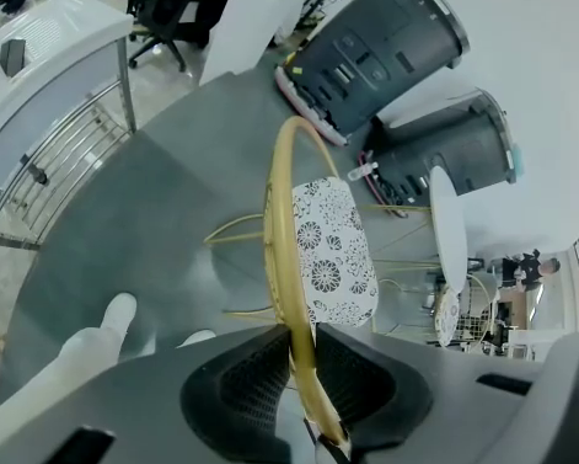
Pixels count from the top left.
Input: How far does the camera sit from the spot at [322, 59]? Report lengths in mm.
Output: 783mm
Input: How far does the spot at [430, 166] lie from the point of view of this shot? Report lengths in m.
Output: 0.980m
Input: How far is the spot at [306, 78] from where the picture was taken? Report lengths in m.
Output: 0.909m
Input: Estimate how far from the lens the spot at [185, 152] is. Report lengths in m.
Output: 0.738m
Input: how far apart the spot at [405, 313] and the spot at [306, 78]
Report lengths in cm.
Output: 200.9cm
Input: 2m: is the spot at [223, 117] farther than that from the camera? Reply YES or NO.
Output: NO
